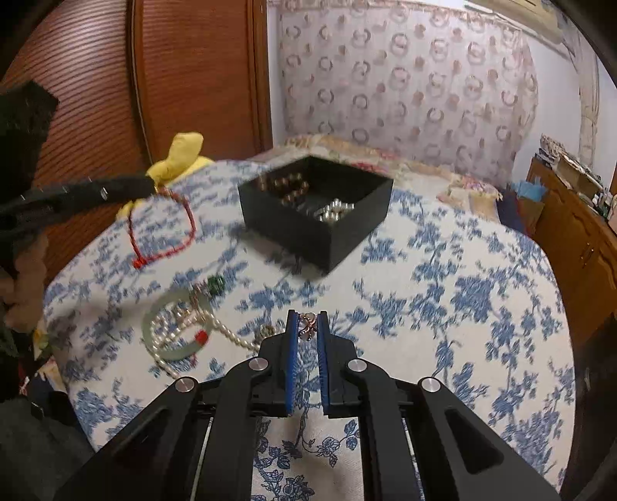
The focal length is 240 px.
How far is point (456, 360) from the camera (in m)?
0.150
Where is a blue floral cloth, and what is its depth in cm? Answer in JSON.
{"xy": [448, 295], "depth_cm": 19.9}
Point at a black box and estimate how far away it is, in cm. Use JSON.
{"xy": [324, 244], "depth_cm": 20.2}
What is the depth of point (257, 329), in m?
0.182
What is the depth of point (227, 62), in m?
0.828
